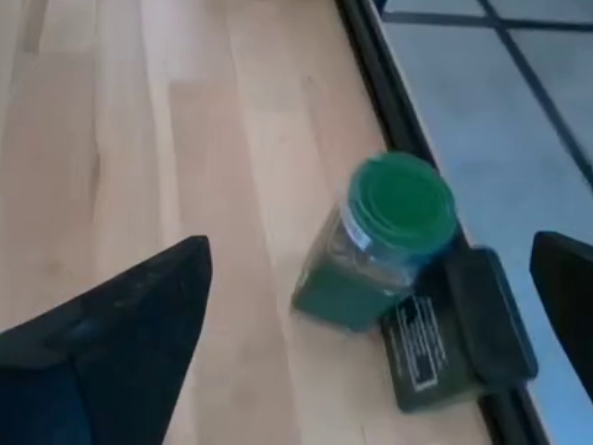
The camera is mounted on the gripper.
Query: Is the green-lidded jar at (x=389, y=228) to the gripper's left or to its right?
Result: right
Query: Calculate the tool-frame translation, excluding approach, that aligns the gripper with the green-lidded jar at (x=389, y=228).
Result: right 1.5 centimetres / down 2.3 centimetres
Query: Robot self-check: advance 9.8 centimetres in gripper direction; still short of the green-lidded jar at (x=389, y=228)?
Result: nope
